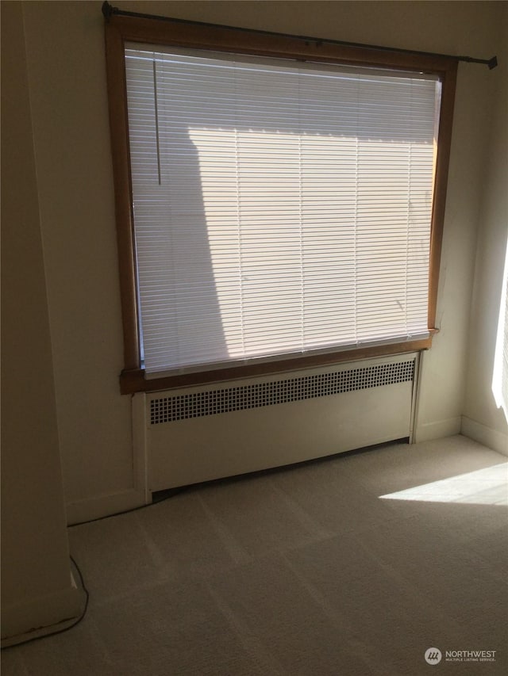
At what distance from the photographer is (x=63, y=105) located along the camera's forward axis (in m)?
2.29

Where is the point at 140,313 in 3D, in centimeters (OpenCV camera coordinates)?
(-52, -11, 260)

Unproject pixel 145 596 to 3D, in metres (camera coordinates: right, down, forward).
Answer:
(-0.41, 0.98, 2.13)

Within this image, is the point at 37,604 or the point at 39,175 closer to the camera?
the point at 37,604

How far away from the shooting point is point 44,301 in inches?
70.7

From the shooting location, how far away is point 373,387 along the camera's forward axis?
3.28 metres

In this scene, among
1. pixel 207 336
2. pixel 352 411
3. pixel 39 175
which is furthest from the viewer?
pixel 352 411

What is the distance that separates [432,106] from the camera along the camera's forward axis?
3.09 metres

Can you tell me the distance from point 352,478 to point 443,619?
1.07 meters

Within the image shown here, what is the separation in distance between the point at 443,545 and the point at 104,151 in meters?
2.24

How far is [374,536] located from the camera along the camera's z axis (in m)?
2.51

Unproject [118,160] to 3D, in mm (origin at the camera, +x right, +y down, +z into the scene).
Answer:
(-576, -757, 2400)

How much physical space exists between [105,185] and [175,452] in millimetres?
1309

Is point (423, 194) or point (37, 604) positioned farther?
point (423, 194)

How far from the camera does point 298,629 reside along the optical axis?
1965mm

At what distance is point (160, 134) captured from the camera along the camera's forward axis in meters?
2.48

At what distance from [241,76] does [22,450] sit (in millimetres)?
1877

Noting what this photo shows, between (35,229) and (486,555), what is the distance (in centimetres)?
218

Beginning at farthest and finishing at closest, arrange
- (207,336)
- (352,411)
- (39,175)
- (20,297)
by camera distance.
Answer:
(352,411), (207,336), (39,175), (20,297)

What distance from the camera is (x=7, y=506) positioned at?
1.85 metres

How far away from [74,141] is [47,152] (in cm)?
12

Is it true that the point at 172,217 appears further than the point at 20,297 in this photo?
Yes

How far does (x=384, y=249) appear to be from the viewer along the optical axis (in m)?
3.13
